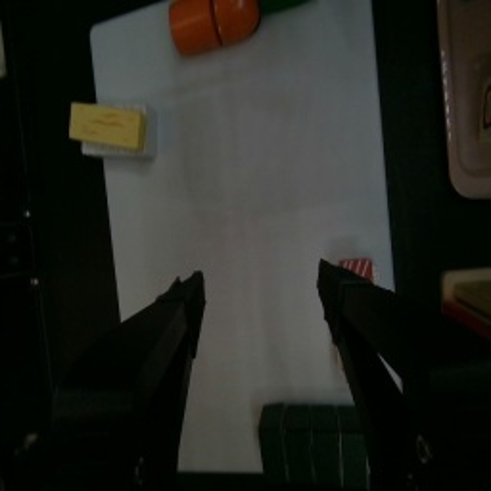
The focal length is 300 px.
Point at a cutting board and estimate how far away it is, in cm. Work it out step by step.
Position in the image: (240, 173)
Opposite edges: (111, 245), (388, 222)
Span in pixels = √((388 − 111)² + (245 − 222)²) = 278 px
True span ≈ 27.3 cm
Distance = focal length × true span / span in pixels = 300 × 27.3 / 278 = 29.5 cm
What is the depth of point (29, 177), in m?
0.335
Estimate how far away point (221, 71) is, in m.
0.289
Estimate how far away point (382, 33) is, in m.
0.264
